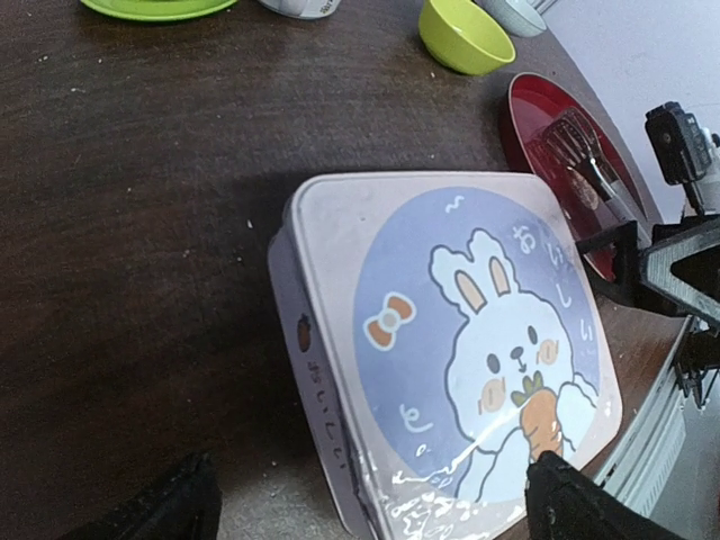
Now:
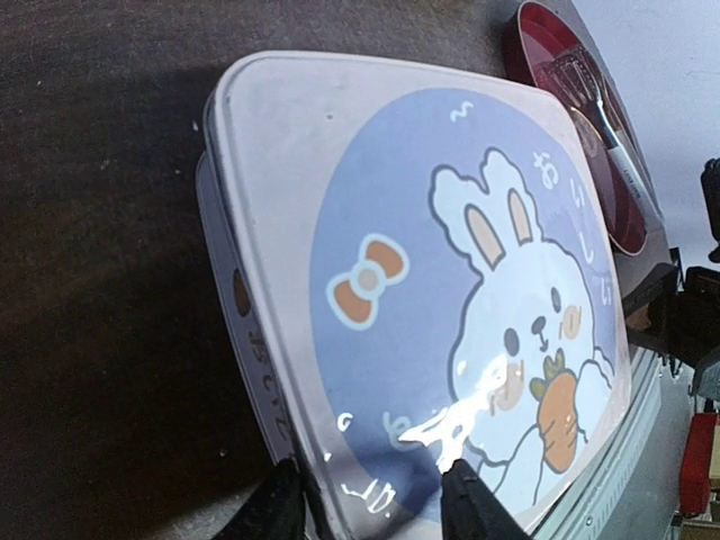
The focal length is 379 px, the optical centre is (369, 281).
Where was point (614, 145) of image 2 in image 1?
[611, 197]
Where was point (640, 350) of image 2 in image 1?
[656, 384]
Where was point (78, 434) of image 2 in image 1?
[166, 445]
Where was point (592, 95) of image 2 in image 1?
[585, 154]
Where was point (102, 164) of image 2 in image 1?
[184, 253]
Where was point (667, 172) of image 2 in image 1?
[678, 209]
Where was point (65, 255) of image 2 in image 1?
[160, 318]
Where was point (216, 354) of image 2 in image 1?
[271, 390]
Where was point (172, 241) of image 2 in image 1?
[238, 309]
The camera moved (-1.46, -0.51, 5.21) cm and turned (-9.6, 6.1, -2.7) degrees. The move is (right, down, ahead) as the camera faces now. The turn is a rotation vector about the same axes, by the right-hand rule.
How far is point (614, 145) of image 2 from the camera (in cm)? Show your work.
Same point in image 1: (611, 197)
Lens distortion: too large to triangulate
Estimated depth ≈ 32.4 cm
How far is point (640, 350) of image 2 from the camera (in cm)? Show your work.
Same point in image 1: (656, 384)
Lens distortion: too large to triangulate
Estimated depth ≈ 38.2 cm
